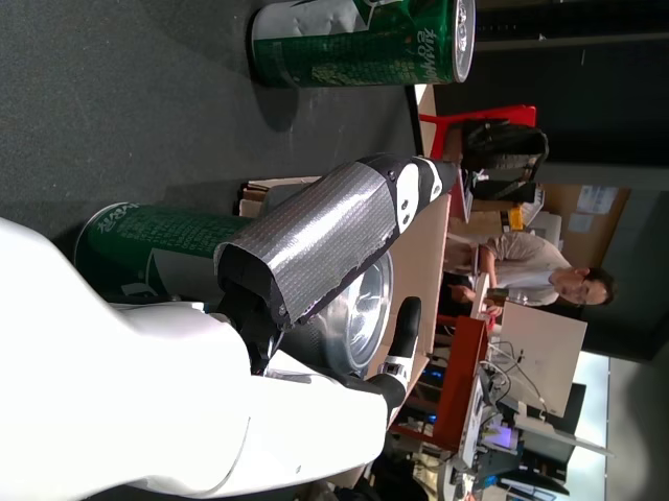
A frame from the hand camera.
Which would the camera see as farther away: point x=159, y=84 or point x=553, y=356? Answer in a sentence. My answer is point x=553, y=356.
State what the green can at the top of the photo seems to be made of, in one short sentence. It seems to be made of thin metal.
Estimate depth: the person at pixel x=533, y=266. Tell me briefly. Maybe 2097 mm.
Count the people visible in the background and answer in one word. One
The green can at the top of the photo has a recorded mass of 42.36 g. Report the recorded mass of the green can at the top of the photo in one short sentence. Its recorded mass is 42.36 g.
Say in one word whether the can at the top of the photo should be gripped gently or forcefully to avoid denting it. Gently
